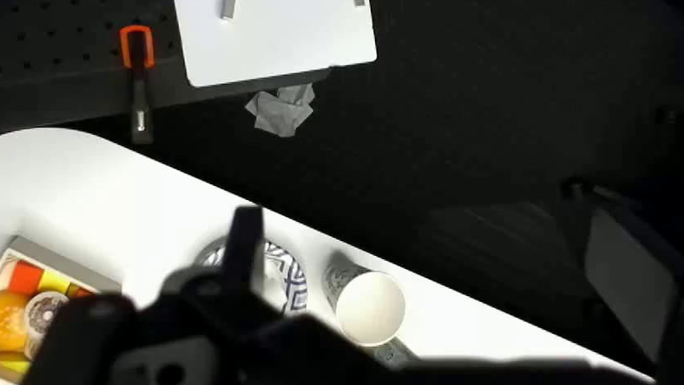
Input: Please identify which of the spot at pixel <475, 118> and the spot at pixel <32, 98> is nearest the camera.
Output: spot at pixel <32, 98>
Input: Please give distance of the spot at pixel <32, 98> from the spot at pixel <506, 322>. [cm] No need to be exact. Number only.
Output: 70
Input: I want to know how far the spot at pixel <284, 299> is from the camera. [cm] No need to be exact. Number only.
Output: 78
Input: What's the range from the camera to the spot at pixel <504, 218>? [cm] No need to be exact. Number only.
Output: 171
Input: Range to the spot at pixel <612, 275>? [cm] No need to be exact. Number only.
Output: 15
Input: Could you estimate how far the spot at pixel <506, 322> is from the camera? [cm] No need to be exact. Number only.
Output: 91
